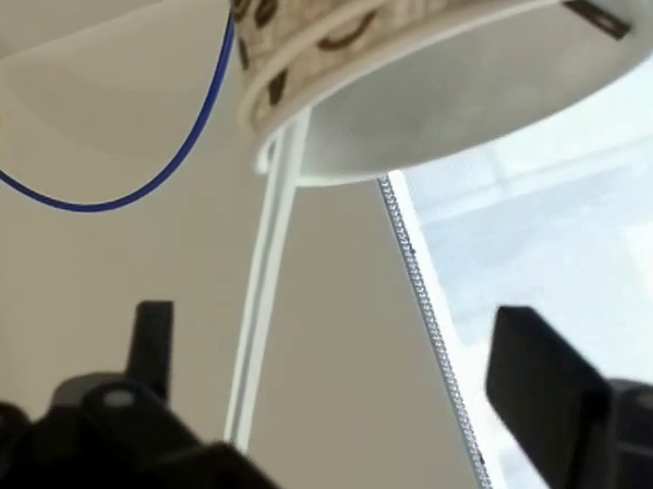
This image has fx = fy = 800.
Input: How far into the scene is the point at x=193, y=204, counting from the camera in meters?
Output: 0.77 meters
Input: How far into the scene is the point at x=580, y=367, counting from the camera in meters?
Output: 0.14 meters
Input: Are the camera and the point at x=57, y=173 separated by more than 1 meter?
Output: Nope
